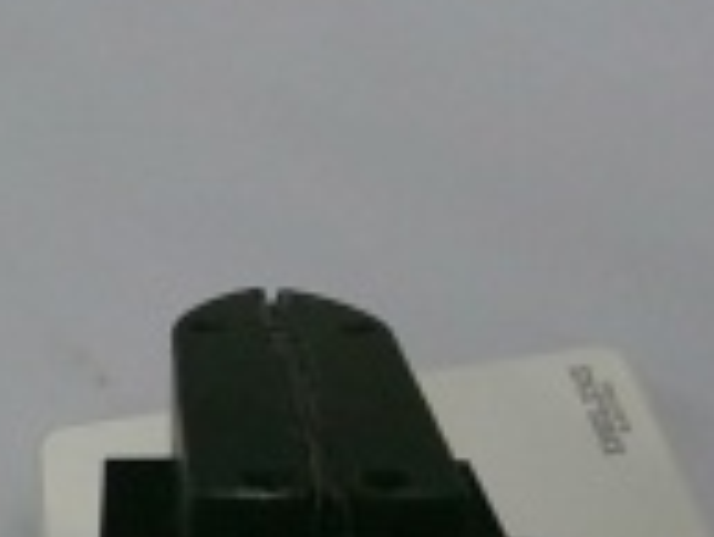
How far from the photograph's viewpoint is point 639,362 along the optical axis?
208 mm

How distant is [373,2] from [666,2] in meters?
0.062

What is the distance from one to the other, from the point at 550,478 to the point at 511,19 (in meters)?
0.133

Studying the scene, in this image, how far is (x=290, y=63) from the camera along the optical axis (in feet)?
0.846

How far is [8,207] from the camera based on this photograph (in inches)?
9.00

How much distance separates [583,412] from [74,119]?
0.417 ft

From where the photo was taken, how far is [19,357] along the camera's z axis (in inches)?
8.04

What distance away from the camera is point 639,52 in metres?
0.261

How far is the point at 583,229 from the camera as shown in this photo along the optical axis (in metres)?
0.228

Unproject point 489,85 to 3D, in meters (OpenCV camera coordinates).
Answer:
(0.026, -0.037, 0.254)

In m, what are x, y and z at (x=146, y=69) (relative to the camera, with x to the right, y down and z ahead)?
(-0.046, -0.043, 0.257)

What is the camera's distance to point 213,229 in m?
0.226

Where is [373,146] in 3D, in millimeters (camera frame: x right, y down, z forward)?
(2, -24, 241)

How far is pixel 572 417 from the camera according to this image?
17.0 centimetres

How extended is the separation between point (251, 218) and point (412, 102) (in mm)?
45

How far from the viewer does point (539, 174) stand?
23.7 centimetres
